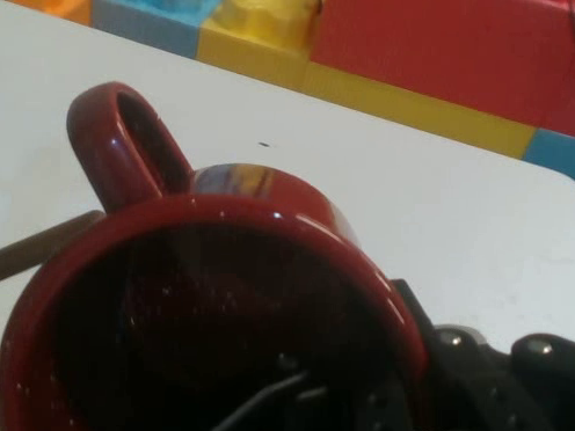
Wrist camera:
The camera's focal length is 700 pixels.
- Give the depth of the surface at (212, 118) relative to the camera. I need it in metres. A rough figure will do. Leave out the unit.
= 0.58
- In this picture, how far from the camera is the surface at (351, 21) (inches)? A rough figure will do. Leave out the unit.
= 36
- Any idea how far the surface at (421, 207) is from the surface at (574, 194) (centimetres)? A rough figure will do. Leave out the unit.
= 16
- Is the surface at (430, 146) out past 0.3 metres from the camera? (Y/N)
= Y
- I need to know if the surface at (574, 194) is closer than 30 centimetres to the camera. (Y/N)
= N
